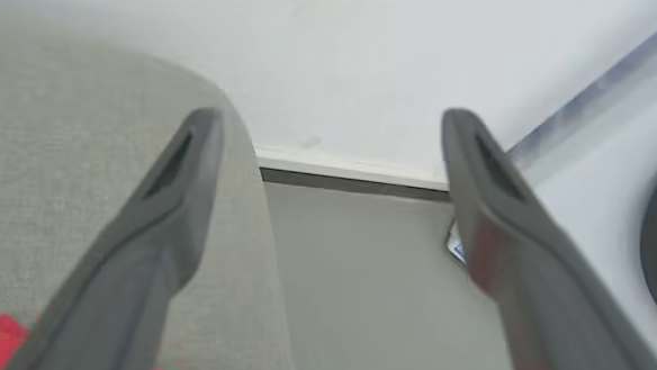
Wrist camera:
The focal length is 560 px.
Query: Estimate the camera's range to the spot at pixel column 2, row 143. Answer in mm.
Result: 302 millimeters or so.
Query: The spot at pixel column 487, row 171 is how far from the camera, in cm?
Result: Depth: 9.3 centimeters.
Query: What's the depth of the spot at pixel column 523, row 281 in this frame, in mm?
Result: It's 78 millimeters away.
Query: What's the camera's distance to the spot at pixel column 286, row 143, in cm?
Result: 75.9 centimeters from the camera.
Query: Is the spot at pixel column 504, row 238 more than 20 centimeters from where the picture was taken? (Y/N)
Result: N.
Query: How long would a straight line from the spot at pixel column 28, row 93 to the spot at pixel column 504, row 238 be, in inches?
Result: Close to 12.9 inches.
